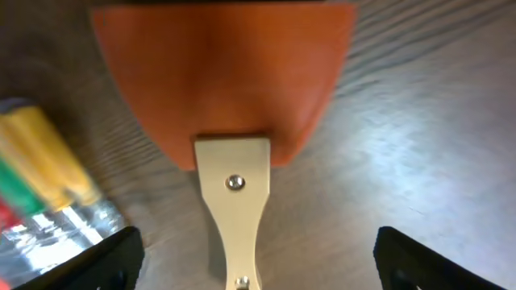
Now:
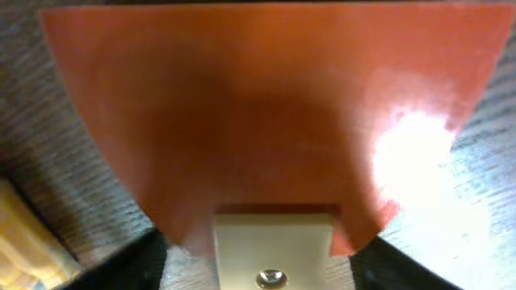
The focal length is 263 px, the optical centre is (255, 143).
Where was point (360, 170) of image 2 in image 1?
[282, 103]
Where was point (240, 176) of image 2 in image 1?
[210, 108]
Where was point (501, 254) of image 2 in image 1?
[390, 169]
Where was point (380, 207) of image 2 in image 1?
[299, 129]
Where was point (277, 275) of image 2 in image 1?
[239, 180]
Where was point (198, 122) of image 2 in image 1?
[184, 75]
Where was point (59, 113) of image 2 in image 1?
[92, 76]
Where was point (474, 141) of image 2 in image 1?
[359, 89]
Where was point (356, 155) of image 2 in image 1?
[278, 93]
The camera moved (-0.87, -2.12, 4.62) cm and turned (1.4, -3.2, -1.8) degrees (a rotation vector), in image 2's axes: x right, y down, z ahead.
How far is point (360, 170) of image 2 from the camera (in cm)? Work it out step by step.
Match in image 1: (282, 103)
Lens distortion: small
With the camera's turn undone = (282, 103) rotated by (-1.4, 3.2, 1.8) degrees = (298, 110)
Shift in x = 298 - 360 = -62 px
Pixels from centre = 298 - 255 = 43 px
Depth = (focal length * move right - pixels from centre * move ahead) / shift = (263 * (-0.87) - 43 * 4.62) / (-62) = (-228.81 - 198.66) / (-62) = -427.47 / (-62) = 6.9 cm
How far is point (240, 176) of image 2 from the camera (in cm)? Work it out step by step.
Match in image 1: (210, 108)
Lens distortion: small
With the camera's turn undone = (210, 108) rotated by (-1.4, 3.2, 1.8) degrees = (226, 114)
Shift in y = 114 - 176 = -62 px
Pixels from centre = 114 - 143 = -29 px
Depth = (focal length * move down - pixels from centre * move ahead) / shift = (263 * (-2.12) - (-29) * 4.62) / (-62) = (-557.56 - (-133.98)) / (-62) = -423.58 / (-62) = 6.8 cm
